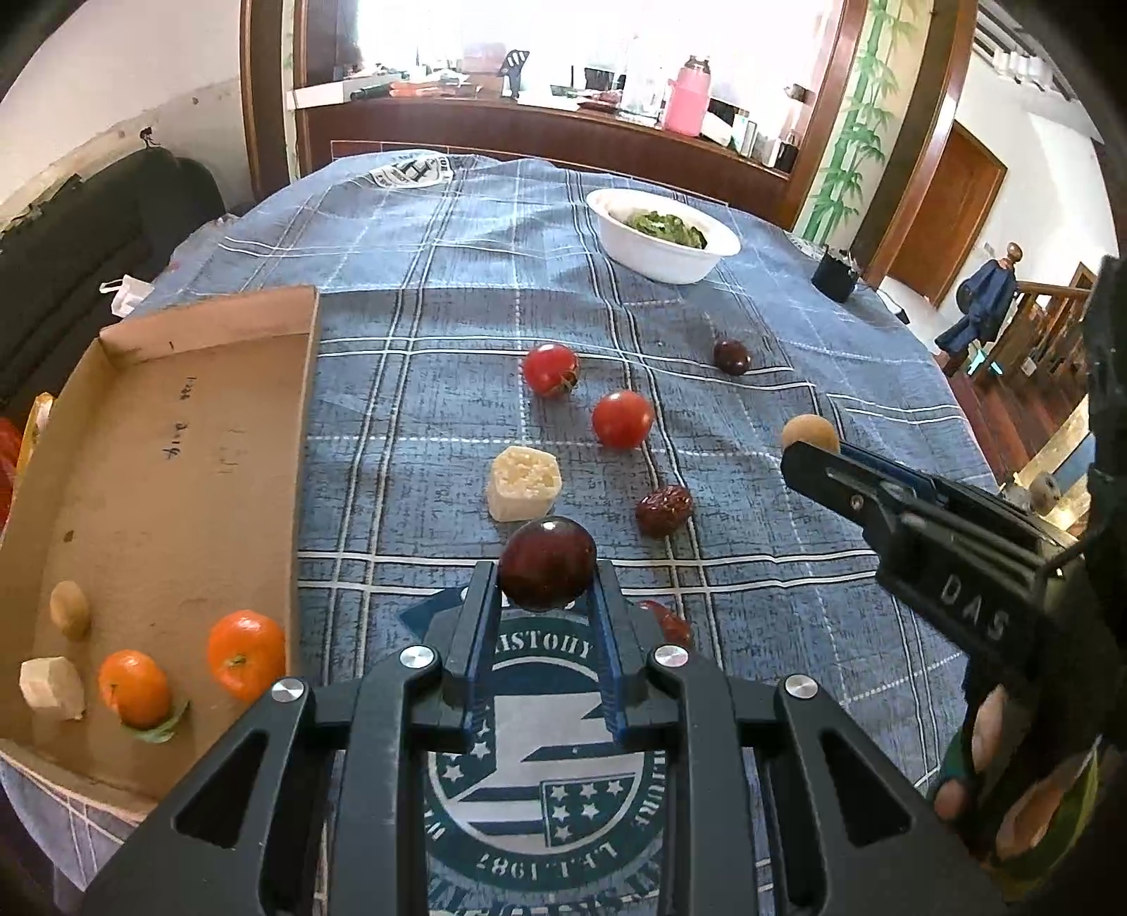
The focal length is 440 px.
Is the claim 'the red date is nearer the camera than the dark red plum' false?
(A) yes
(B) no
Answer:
(A) yes
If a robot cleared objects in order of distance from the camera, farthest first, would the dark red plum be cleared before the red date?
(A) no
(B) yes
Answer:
(A) no
